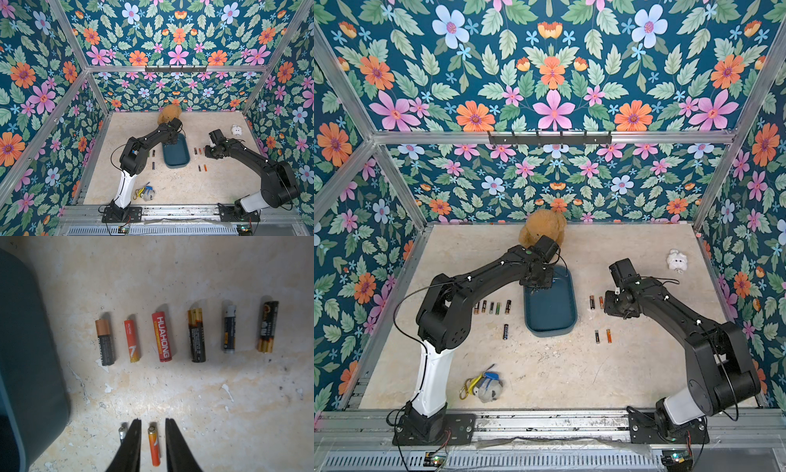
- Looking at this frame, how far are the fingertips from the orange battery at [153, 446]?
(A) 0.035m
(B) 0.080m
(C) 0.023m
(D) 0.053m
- (B)
